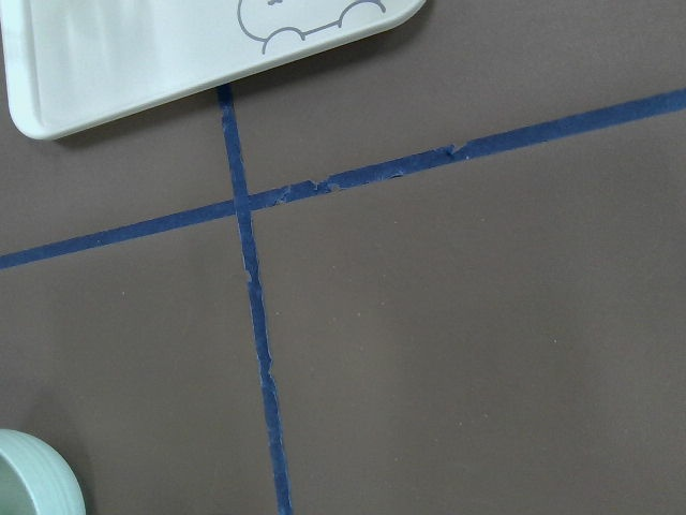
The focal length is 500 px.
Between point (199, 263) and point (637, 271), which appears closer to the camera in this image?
point (637, 271)

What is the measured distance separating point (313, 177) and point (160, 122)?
0.388 ft

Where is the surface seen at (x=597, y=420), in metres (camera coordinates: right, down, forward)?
(0.125, 0.081, 0.245)

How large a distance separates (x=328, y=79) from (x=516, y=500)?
25.3cm

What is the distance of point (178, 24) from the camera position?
0.327 metres

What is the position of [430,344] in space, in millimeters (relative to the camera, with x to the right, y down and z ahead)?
(47, 49, 272)

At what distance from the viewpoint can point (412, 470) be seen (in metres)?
0.273

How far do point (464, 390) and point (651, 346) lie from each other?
92 mm

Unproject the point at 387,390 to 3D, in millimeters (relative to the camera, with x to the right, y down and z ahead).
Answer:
(24, 75, 278)

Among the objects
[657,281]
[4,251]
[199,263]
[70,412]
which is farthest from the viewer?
[4,251]

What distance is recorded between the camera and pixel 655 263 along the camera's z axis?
23.9 centimetres

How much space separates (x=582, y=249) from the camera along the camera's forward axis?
24.9cm

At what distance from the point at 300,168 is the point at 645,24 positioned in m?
0.193

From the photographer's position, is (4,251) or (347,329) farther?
(4,251)

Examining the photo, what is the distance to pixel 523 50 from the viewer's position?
260 millimetres

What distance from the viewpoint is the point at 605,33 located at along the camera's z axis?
248 mm

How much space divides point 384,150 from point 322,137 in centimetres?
3.9

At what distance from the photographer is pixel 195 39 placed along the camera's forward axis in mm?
322

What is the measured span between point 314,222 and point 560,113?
0.475 ft

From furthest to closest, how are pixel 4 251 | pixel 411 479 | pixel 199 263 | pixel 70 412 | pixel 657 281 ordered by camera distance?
1. pixel 4 251
2. pixel 70 412
3. pixel 199 263
4. pixel 411 479
5. pixel 657 281

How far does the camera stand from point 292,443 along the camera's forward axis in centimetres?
29.5

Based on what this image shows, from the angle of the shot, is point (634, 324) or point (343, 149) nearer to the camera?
point (634, 324)

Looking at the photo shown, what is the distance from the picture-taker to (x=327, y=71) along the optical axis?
29.4 centimetres
